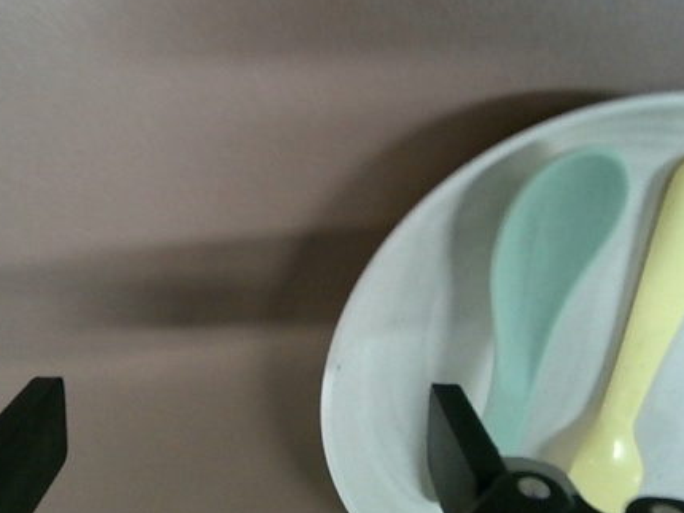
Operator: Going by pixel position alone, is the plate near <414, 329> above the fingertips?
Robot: Yes.
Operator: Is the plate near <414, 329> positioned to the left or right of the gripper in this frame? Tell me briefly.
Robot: Easy: right.
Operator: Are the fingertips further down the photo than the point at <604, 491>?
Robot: No.
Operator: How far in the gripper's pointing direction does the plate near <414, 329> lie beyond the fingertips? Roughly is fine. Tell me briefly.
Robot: About 5 centimeters.
